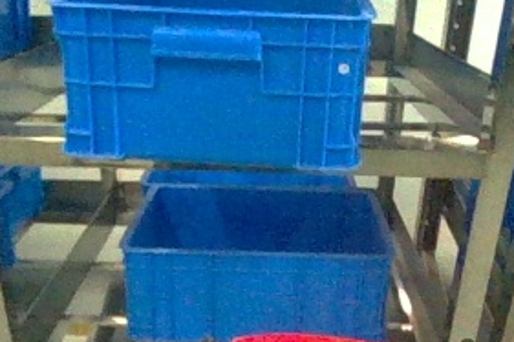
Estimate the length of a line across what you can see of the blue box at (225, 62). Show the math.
Physical size ≈ 30.3 cm
Endpoints: (62, 56), (364, 68)
Size in pixels = √((364 - 62)² + (68 - 56)²) = 302 px
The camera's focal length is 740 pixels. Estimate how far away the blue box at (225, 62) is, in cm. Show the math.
Distance from the camera = focal length × physical size / size in pixels = 740 × 30.3 / 302 = 74.2 cm
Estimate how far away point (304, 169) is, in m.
0.774
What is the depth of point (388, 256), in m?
1.116
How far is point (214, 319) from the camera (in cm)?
116.5
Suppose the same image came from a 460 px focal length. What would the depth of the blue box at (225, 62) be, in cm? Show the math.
Distance from the camera = focal length × physical size / size in pixels = 460 × 30.3 / 302 = 46.2 cm
